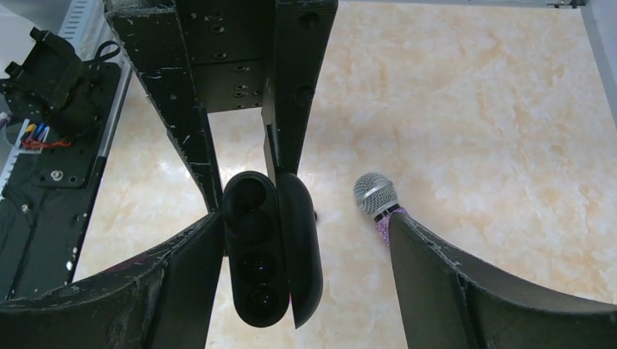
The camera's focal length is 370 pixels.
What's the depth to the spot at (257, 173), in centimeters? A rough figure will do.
17

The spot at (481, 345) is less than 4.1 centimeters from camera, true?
no

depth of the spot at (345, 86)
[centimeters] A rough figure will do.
54

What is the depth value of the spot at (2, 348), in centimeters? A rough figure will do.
5

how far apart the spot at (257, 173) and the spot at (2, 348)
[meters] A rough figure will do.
0.12

